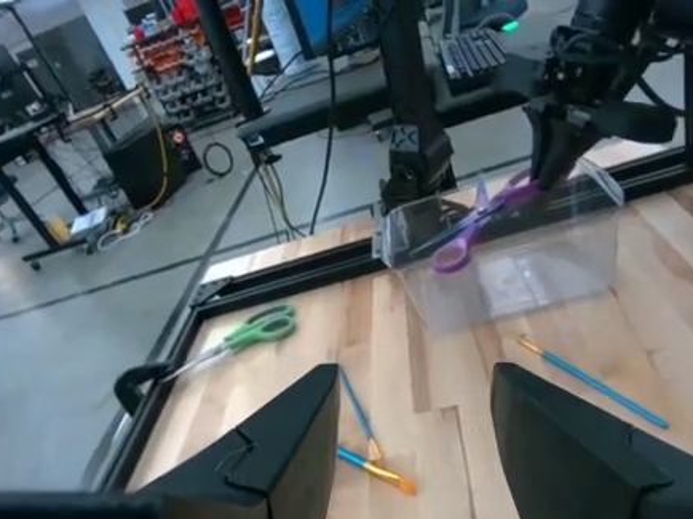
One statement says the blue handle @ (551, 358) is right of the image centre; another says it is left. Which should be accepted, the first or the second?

the first

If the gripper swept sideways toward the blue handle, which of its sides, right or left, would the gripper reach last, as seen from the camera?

right

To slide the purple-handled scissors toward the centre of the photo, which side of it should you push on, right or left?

right

